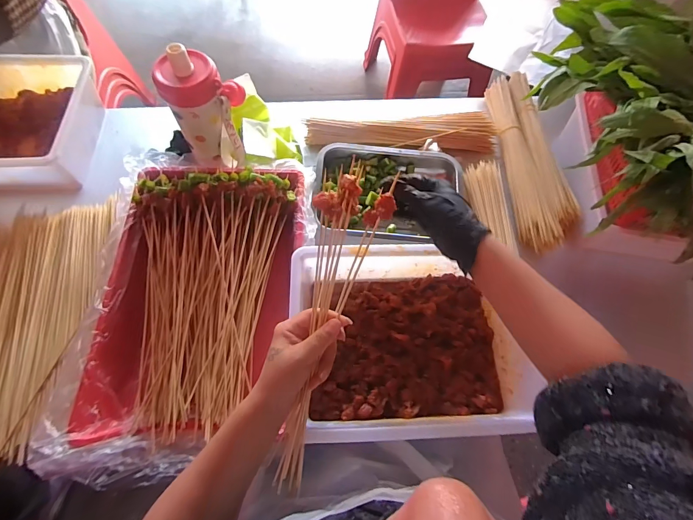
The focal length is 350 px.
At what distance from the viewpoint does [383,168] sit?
0.645 meters

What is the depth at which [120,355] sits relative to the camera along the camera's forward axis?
465mm

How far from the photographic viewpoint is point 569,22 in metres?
0.554

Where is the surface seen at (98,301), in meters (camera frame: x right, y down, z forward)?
(-0.324, 0.054, 0.459)

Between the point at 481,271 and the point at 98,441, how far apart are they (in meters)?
0.478

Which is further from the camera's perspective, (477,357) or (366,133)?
(366,133)

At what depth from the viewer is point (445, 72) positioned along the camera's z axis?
1.224 metres

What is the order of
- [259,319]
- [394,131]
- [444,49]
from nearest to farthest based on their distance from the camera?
[259,319]
[394,131]
[444,49]

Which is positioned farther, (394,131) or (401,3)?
(401,3)

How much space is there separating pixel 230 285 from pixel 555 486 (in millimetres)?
408

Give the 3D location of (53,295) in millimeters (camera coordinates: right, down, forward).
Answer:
(-432, 53, 518)

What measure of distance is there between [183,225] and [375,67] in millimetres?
1505

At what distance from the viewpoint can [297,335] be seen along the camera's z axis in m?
0.378

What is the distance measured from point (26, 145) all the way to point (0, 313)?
0.330 meters

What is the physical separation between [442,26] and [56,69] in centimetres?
123.5

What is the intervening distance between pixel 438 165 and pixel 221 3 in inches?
72.13

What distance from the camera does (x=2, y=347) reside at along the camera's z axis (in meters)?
0.490

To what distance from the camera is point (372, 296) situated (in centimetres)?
53.1

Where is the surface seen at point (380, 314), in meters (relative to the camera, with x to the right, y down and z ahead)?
(0.050, 0.081, 0.525)

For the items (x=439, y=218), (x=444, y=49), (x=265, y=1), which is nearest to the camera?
(x=439, y=218)

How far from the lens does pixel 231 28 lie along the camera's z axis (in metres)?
1.698

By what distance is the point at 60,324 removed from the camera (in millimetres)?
500

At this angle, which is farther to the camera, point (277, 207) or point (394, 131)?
point (394, 131)
